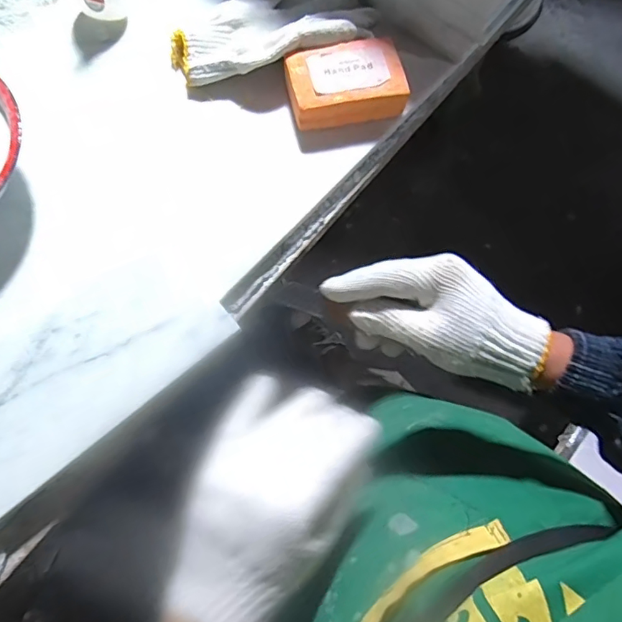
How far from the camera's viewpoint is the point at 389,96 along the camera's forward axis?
0.403 m

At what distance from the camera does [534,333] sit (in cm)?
32.2

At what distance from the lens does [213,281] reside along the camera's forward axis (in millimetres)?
370

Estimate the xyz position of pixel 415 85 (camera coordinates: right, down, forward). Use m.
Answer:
(0.094, -0.203, 0.450)

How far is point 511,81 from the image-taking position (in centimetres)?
143.7

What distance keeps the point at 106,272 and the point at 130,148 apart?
11.5cm

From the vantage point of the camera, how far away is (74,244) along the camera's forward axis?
37.8cm

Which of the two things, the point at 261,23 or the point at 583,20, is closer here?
the point at 261,23

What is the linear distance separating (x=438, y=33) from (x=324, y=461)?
0.377 metres

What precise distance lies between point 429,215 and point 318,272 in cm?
32.8

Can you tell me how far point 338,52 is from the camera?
0.410 m

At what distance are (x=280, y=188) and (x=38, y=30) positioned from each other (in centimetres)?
26.6

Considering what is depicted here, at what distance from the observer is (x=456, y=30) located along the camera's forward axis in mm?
425

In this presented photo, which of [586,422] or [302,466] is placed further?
[586,422]

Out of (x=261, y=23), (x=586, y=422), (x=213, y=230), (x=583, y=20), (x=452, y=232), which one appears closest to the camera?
(x=586, y=422)

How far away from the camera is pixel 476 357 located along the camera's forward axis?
32.2cm

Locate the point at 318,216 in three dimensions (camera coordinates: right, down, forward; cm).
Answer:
(0.6, -7.8, 41.3)

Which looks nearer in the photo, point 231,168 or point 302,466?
point 302,466

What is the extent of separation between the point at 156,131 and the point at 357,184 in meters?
0.175

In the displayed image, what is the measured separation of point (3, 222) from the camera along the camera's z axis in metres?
0.380

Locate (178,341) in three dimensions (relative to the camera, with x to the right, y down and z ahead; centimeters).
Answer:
(-9.3, 2.1, 35.1)

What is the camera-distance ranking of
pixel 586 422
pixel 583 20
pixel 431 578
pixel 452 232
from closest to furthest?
pixel 431 578, pixel 586 422, pixel 452 232, pixel 583 20

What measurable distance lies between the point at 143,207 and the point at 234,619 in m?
0.293
